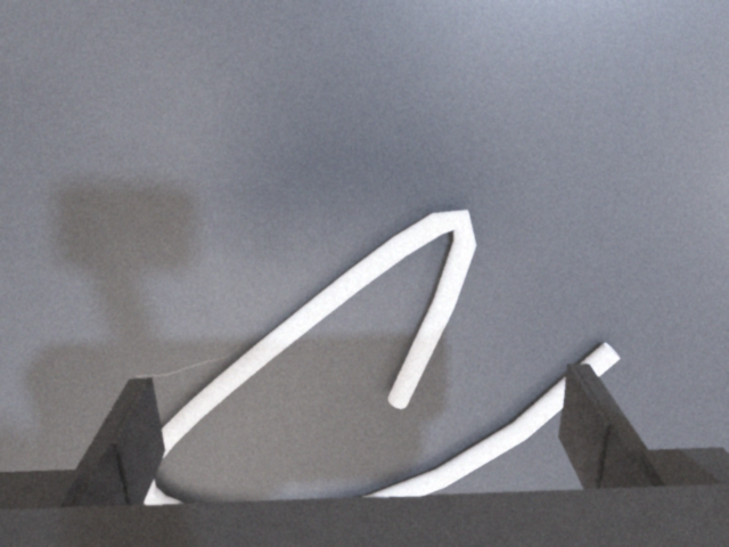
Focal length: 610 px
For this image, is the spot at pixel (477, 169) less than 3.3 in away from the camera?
no
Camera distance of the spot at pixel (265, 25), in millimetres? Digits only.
171
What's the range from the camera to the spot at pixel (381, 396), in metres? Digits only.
0.220
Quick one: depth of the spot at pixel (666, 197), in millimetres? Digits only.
191
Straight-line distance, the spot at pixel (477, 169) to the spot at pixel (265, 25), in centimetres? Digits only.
7.4
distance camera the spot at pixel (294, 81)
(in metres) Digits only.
0.177
